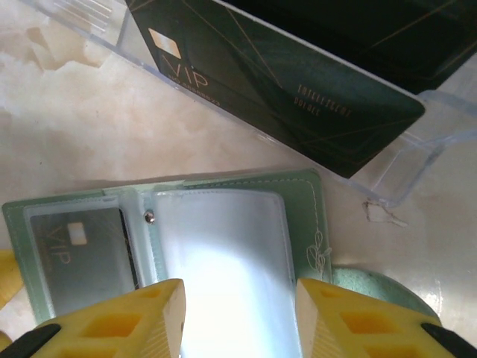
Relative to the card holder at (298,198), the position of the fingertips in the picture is lower.
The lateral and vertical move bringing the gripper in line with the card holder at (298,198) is 2.2 centimeters to the right and 1.8 centimeters up.
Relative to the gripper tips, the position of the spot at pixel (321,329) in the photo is lower.
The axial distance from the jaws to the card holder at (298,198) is 2.9 centimeters.
